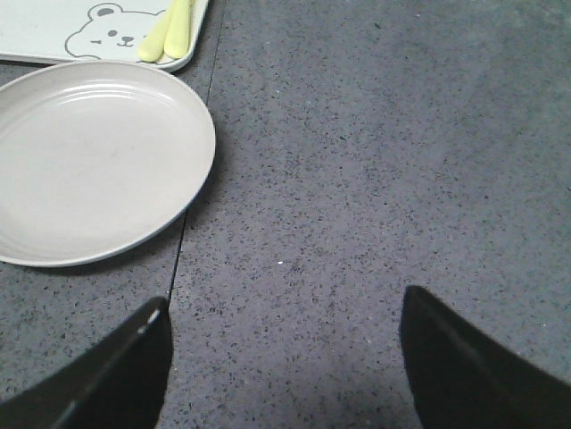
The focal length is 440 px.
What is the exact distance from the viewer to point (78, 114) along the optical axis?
1.253 feet

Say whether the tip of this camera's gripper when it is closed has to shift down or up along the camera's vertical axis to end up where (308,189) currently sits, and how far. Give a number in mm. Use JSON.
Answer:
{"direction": "up", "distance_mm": 43}

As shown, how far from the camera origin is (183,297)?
292mm

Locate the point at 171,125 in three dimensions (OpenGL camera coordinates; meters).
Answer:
(-0.094, 0.067, -0.374)

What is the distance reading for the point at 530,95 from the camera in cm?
42.9

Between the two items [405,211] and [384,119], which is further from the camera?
[384,119]

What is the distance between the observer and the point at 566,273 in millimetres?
317

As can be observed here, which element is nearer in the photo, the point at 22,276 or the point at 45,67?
the point at 22,276

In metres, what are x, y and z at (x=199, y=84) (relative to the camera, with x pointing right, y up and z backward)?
(-0.078, 0.112, -0.415)

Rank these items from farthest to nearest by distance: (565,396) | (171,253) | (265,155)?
(265,155) → (171,253) → (565,396)

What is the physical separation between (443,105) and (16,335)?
387 millimetres

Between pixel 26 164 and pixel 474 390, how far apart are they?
0.367 meters

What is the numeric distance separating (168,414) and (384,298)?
0.152 metres

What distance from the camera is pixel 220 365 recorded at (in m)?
0.268

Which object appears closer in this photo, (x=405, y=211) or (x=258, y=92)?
(x=405, y=211)

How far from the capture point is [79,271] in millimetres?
300

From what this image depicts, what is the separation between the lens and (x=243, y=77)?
1.392 ft

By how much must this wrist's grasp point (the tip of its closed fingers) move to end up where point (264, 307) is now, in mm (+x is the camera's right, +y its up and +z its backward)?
(-15, -36, -174)

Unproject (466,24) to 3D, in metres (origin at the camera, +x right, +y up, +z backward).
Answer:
(0.204, 0.199, -0.493)

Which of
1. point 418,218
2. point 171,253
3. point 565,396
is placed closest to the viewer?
point 565,396

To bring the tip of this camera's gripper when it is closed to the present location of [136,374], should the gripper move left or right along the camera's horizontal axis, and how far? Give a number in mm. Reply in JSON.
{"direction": "left", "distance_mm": 32}

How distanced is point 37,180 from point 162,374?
0.962ft

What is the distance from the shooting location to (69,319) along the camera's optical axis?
11.05 inches

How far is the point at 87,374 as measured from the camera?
0.077 meters

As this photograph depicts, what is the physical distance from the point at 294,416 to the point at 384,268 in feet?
0.380

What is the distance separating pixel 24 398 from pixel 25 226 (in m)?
0.283

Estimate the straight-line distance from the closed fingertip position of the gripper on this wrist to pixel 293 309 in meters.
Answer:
0.178
